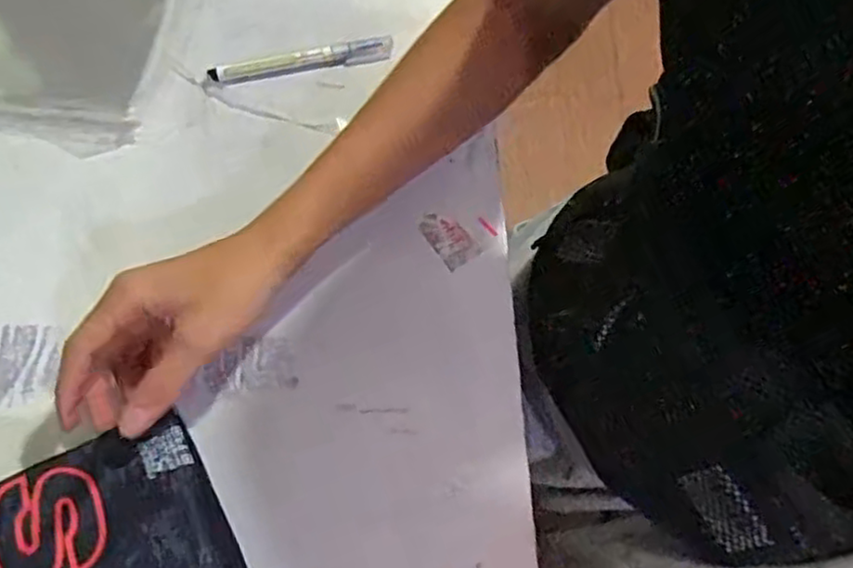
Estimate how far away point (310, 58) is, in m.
0.516
